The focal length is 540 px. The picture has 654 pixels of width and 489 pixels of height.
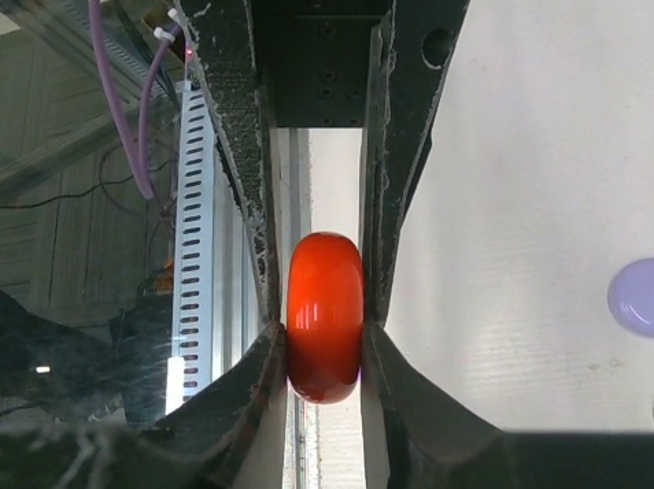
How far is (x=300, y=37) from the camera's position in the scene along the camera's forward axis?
15.9 cm

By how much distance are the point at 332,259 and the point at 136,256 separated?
0.385 metres

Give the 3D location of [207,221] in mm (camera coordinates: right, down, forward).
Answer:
(-102, -20, 460)

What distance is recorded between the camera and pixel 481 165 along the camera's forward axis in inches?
15.54

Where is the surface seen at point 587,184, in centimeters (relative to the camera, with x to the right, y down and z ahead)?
(18.0, -4.1, 36.7)

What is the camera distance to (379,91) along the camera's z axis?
5.51 inches

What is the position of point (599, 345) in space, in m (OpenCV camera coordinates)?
(0.175, 0.065, 0.337)

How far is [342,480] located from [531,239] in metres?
0.214

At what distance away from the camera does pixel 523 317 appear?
1.170ft

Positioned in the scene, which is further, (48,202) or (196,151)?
(48,202)

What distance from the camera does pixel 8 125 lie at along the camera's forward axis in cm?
59.6

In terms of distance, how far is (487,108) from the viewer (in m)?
0.405

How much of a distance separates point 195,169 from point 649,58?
365mm

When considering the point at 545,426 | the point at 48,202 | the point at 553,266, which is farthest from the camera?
the point at 48,202

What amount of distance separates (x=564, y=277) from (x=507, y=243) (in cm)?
4.4

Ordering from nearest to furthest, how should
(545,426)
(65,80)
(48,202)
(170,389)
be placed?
(545,426) → (170,389) → (48,202) → (65,80)

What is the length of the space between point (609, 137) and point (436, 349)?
0.190 metres

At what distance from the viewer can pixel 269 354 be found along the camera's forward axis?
0.113 metres

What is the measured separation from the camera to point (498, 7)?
425 millimetres

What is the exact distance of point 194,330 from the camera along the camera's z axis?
1.433 ft

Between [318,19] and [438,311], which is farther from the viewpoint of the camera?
[438,311]

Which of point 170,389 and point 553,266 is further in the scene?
point 170,389

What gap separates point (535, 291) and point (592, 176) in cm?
9.0
